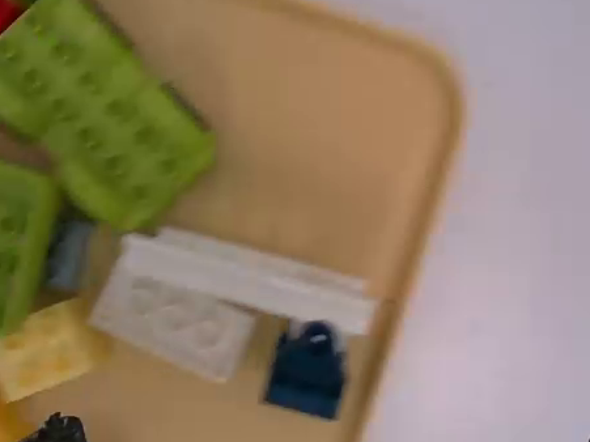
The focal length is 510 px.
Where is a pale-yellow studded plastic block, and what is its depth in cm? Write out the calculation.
Position in the image: (54, 349)
Endpoints: (28, 318), (58, 383)
Size in pixels = sqrt((58 - 28)^2 + (383 - 318)^2) = 72 px
Actual size: about 3.0 cm
Depth = focal length * actual size / size in pixels = 510 * 3.0 / 72 = 21.2 cm
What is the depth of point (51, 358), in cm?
21.2
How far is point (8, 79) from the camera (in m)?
0.20
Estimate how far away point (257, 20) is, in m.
0.22
